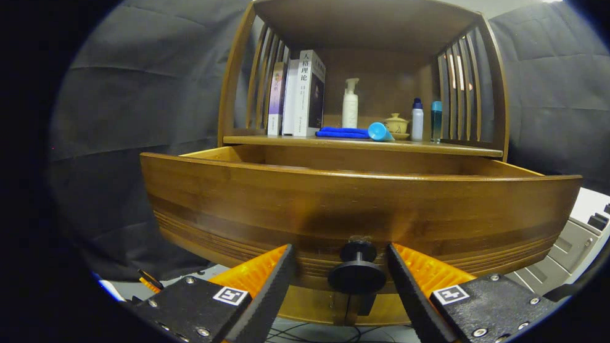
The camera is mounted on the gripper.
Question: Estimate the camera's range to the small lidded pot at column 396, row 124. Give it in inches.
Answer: 19.2 inches

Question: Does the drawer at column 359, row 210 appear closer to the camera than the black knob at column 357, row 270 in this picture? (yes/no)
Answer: no

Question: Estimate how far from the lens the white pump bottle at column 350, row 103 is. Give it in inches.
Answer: 20.5 inches

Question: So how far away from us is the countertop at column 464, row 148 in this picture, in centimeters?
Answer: 25.8 centimeters

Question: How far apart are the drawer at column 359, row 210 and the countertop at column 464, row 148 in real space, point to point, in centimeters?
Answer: 27.1 centimeters

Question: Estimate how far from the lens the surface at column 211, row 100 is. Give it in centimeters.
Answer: 91.2 centimeters

